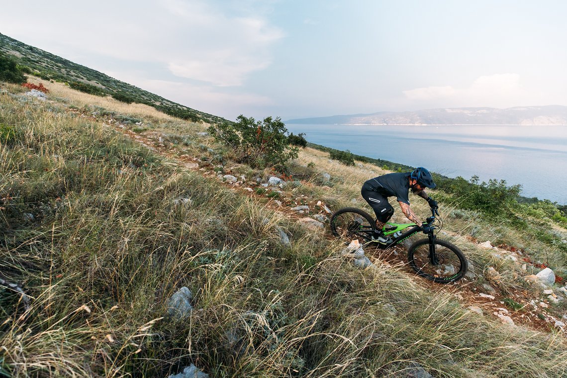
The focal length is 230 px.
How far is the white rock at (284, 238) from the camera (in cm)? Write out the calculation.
Edge pixels: (279, 227), (287, 246)
True size: about 33.2 cm
Apparent size = sqrt((287 - 279)^2 + (246 - 227)^2) = 21 px
Depth = focal length * true size / apparent size = 230 * 33.2 / 21 = 363.6 cm
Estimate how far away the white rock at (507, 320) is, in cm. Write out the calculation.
Edge pixels: (497, 314), (515, 325)
True size: about 34.6 cm
Apparent size = sqrt((515 - 497)^2 + (325 - 314)^2) = 21 px
Depth = focal length * true size / apparent size = 230 * 34.6 / 21 = 379.0 cm
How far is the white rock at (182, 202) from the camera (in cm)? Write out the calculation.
Edge pixels: (173, 201), (192, 201)
True size: about 29.7 cm
Apparent size = 192 - 173 = 19 px
Depth = focal length * true size / apparent size = 230 * 29.7 / 19 = 359.5 cm
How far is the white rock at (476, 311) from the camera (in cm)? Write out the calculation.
Edge pixels: (468, 307), (483, 314)
True size: about 26.8 cm
Apparent size = sqrt((483 - 468)^2 + (314 - 307)^2) = 17 px
Depth = focal length * true size / apparent size = 230 * 26.8 / 17 = 362.6 cm
